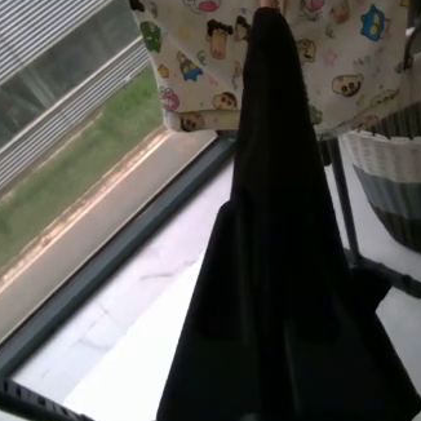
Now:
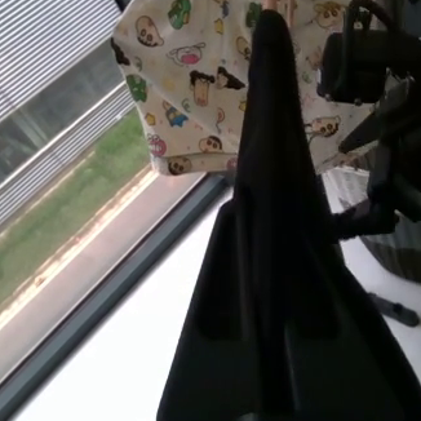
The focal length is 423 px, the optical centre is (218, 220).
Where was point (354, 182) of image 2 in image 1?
[371, 149]
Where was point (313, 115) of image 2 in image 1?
[334, 73]
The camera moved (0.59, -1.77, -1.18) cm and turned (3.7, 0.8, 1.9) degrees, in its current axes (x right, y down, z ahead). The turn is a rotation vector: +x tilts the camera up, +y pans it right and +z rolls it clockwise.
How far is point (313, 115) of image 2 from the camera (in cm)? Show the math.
Match in image 1: (334, 73)
Lens distortion: small
With the camera's turn undone = (334, 73) rotated by (-3.7, -0.8, -1.9) degrees = (321, 100)
Shift in y = 100 - 115 = -15 px
Pixels from centre = 100 - 220 = -120 px
Depth = (focal length * move down - pixels from centre * move ahead) / shift = (423 * (-1.77) - (-120) * (-1.18)) / (-15) = (-748.71 - 141.6) / (-15) = -890.31 / (-15) = 59.4 cm
